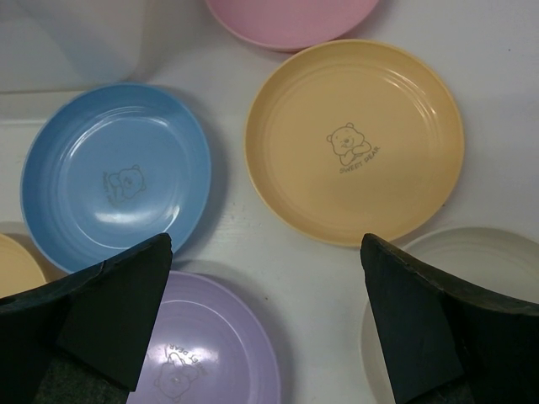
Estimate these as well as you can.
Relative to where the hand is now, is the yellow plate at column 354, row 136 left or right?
right
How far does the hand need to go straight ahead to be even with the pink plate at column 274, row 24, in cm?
29.2
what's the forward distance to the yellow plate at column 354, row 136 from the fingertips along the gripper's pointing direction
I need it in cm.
17.4
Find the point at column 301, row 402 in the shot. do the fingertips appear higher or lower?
Higher
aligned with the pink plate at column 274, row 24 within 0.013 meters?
No
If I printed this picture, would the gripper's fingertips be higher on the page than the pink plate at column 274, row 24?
No
